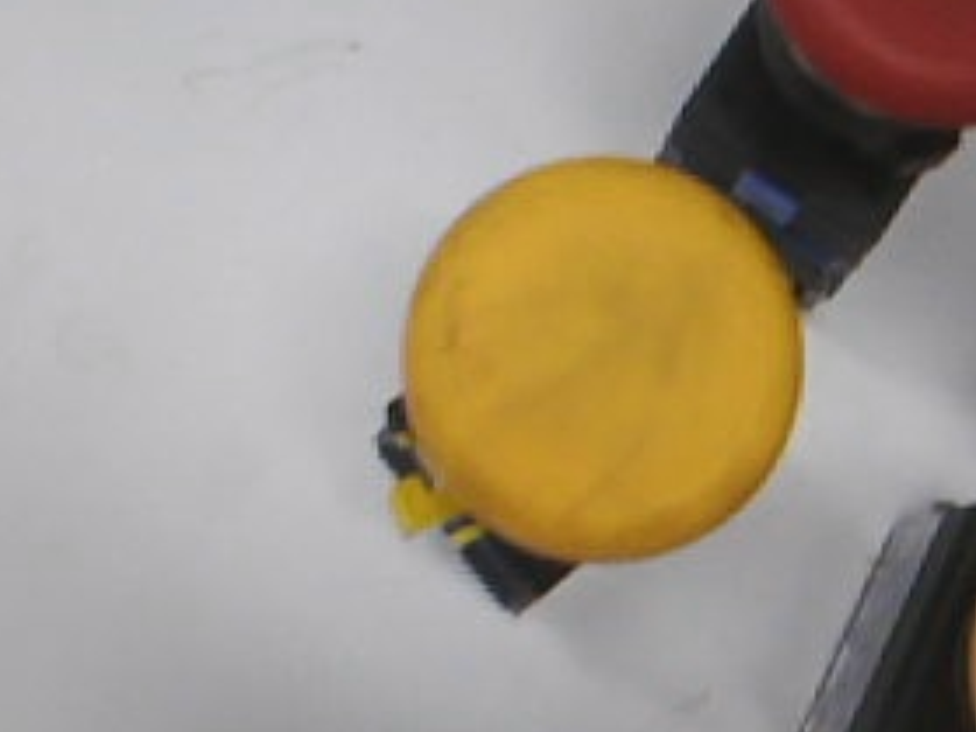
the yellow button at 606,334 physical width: 37 millimetres
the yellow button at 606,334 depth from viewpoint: 161 millimetres
